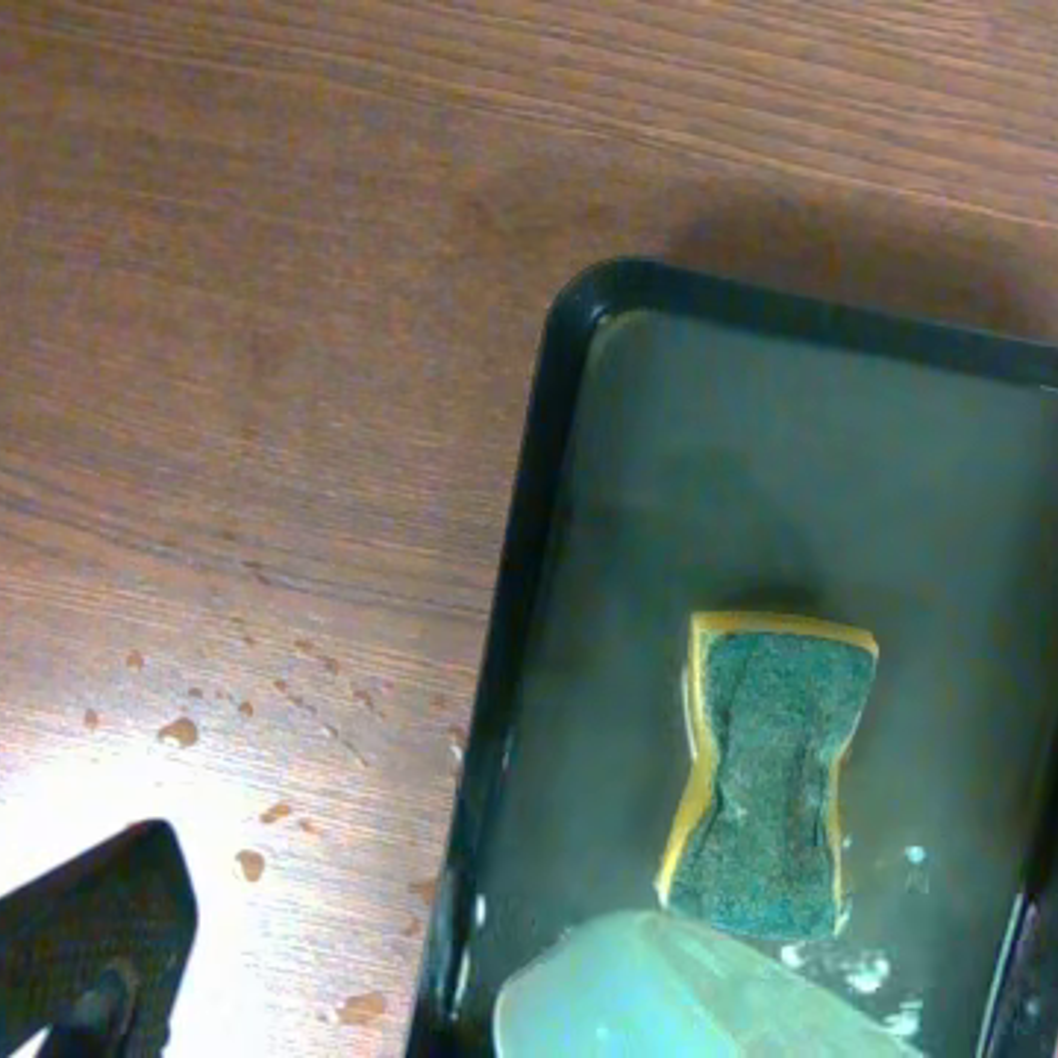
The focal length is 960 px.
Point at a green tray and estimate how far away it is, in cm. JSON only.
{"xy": [562, 442], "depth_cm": 30.5}
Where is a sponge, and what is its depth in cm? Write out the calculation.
Position in the image: (771, 780)
Edge pixels: (745, 935), (787, 615)
Apparent size = √((787 - 745)² + (935 - 615)²) = 323 px
Physical size ≈ 9.8 cm
Distance = focal length × physical size / apparent size = 960 × 9.8 / 323 = 29.1 cm
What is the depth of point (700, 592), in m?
0.31
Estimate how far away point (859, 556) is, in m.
0.31
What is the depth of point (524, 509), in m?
0.28
